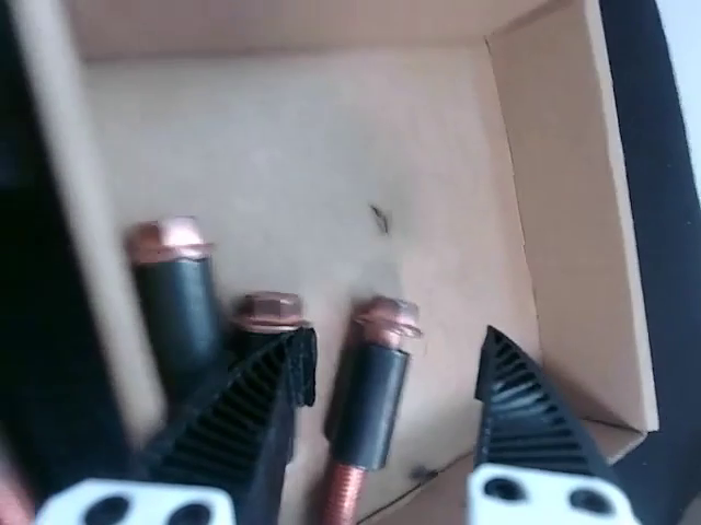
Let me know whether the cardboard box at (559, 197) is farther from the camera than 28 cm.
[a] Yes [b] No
[b]
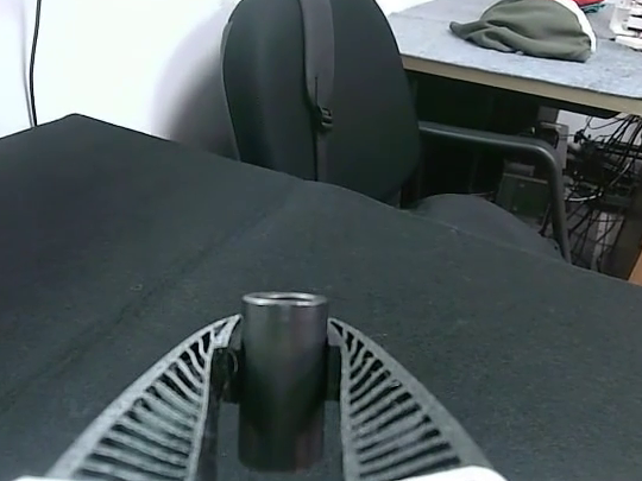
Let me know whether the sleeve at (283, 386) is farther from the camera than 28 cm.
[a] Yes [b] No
[b]
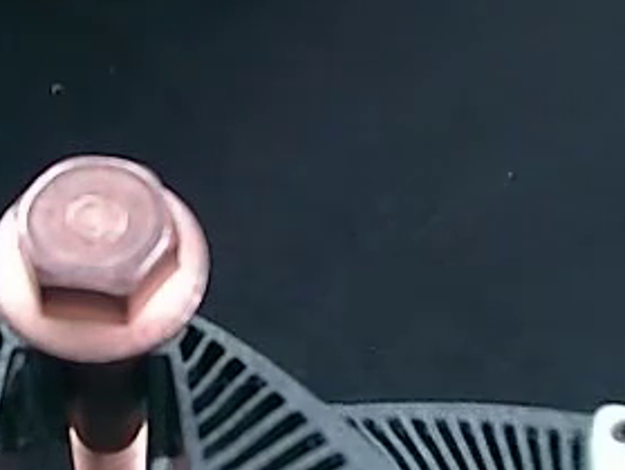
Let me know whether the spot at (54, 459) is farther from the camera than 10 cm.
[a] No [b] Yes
[b]
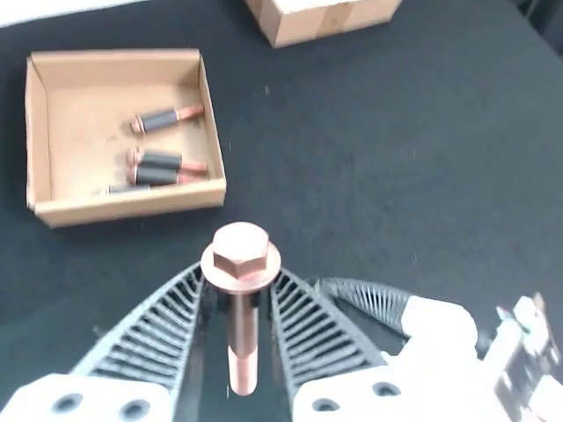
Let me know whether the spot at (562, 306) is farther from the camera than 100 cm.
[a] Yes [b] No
[b]
